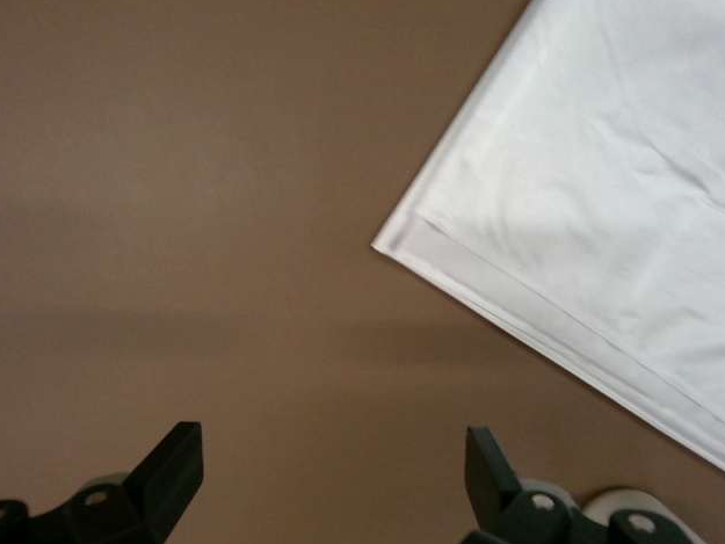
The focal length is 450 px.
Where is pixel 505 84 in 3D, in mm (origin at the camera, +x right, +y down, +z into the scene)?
(112, -147, 352)

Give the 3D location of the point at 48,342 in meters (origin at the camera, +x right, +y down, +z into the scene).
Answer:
(-0.258, 0.058, 0.365)

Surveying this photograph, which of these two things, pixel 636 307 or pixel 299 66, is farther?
pixel 636 307

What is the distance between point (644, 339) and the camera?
38.7cm

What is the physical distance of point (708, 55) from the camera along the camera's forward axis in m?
0.36

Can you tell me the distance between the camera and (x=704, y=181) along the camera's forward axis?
1.219 feet

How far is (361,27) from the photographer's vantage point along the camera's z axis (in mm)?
344

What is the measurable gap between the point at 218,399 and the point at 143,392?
63 millimetres

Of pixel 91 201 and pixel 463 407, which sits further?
pixel 463 407

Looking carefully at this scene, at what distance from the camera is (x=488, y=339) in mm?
384

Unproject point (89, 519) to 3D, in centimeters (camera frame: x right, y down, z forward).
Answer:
(-6.0, 5.4, 9.7)

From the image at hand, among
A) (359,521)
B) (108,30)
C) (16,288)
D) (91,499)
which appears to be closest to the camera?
(91,499)

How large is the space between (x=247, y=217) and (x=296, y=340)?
0.355 ft

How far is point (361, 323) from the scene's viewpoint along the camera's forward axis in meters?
0.38

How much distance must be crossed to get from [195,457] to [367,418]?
25.8cm

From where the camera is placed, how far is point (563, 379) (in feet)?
1.29

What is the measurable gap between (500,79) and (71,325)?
397mm

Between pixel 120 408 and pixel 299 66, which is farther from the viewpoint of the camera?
pixel 120 408

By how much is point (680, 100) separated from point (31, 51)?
0.50 m

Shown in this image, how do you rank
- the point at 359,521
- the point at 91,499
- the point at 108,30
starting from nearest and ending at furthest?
the point at 91,499 → the point at 108,30 → the point at 359,521

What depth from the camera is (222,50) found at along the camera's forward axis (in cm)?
34.2

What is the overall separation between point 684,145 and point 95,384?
52.6 cm

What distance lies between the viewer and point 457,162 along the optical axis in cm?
35.8
